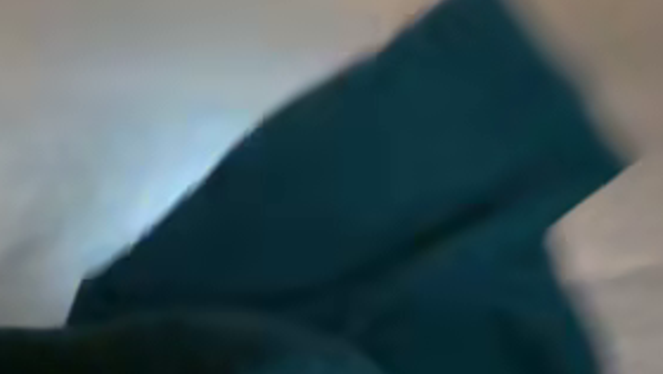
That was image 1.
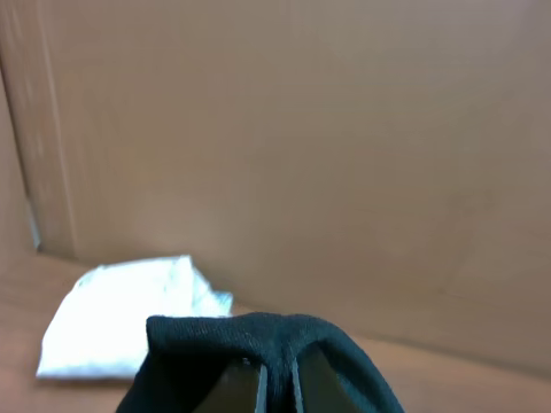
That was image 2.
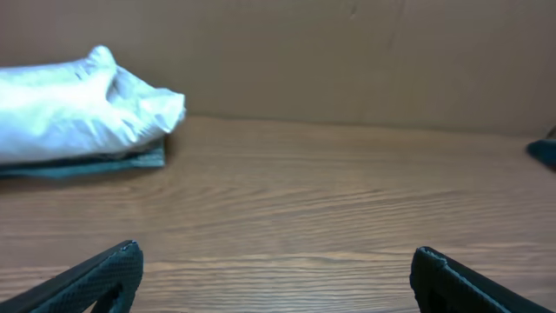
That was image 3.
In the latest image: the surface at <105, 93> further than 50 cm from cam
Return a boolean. False
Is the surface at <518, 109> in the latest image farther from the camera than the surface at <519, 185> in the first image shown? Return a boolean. True
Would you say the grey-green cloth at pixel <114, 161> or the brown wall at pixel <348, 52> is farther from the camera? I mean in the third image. The brown wall
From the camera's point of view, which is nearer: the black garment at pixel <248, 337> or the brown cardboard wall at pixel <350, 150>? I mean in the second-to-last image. The black garment
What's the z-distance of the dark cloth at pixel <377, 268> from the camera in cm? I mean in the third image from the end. 46.4 cm
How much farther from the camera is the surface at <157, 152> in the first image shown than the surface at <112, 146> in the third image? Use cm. 11.2 cm
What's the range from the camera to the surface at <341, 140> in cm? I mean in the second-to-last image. 60.8 cm
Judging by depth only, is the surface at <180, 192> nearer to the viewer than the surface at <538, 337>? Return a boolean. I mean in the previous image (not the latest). True
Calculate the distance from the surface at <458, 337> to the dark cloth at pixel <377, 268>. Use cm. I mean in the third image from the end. 5.9 cm
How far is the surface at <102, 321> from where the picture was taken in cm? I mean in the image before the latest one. 64.2 cm
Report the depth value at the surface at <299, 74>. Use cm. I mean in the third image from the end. 49.5 cm
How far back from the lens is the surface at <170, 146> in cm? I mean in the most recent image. 47.6 cm
